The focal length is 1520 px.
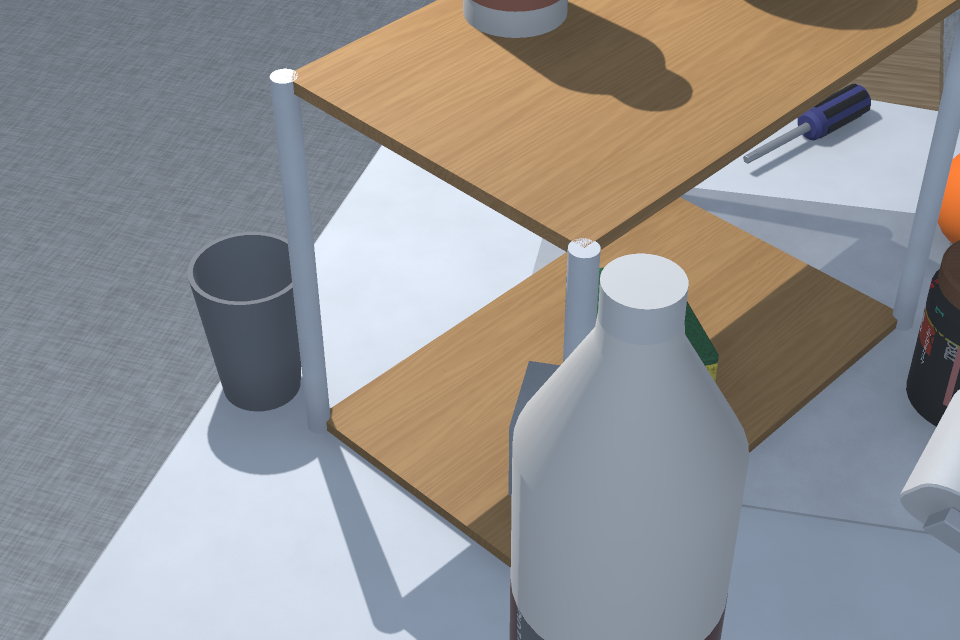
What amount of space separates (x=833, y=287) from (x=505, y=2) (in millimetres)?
342

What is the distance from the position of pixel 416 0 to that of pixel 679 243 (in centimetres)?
225.9

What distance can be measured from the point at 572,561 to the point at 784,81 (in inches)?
11.80

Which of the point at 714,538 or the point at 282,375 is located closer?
the point at 714,538

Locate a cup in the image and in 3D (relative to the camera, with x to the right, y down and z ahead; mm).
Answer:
(249,328), at (-131, 5, 862)

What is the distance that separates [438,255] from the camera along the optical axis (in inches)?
40.54

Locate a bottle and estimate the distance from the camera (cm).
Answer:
[627,477], 53.1 cm

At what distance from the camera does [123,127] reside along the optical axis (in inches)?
111.13

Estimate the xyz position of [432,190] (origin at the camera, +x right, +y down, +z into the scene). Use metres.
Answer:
(-0.034, -0.092, 1.086)

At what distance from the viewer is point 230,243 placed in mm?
896

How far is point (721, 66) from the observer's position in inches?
29.62

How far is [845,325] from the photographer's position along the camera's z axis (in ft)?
3.146

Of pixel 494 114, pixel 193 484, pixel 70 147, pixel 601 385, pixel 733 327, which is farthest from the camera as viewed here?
pixel 70 147

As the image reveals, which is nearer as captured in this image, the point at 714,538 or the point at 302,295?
the point at 714,538

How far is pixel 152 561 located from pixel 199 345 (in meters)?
1.557

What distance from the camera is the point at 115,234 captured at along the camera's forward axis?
2.576 meters

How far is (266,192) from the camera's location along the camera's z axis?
8.745ft

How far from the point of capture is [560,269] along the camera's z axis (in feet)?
3.290

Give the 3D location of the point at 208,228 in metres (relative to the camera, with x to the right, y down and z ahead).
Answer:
(-0.461, -0.155, 2.587)
